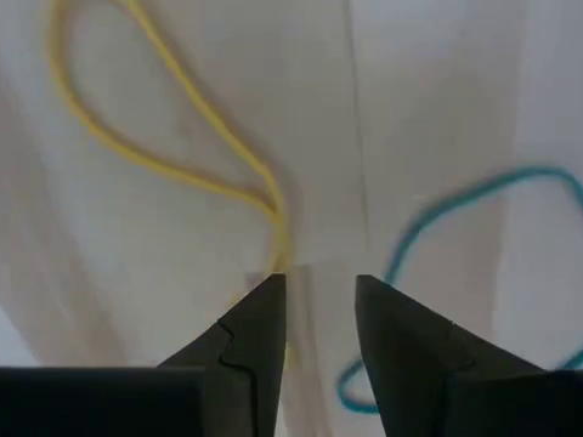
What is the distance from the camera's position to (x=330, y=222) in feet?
0.422

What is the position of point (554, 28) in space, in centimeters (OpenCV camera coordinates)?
(6.8, -4.9, 10.3)

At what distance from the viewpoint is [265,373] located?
6.8 centimetres

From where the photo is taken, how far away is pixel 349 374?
0.163m

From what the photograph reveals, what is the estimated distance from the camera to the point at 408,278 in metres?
0.140

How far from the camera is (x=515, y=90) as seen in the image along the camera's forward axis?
0.360ft

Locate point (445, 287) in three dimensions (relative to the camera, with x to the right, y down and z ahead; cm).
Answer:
(5.5, 2.5, 14.2)

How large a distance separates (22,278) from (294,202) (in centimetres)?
10.2

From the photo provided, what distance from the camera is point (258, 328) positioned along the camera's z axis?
72mm

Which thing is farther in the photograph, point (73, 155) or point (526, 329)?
point (526, 329)

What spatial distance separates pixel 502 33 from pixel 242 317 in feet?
0.318

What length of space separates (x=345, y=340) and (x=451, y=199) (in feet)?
0.222

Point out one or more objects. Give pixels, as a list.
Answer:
- teal band (526,260)
- yellow band (180,135)

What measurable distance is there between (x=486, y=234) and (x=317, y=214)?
0.057 m

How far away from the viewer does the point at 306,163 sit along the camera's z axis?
11.9cm

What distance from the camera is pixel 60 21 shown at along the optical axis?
0.099 metres

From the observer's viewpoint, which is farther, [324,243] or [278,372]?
[324,243]

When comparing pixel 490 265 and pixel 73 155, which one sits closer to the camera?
pixel 73 155
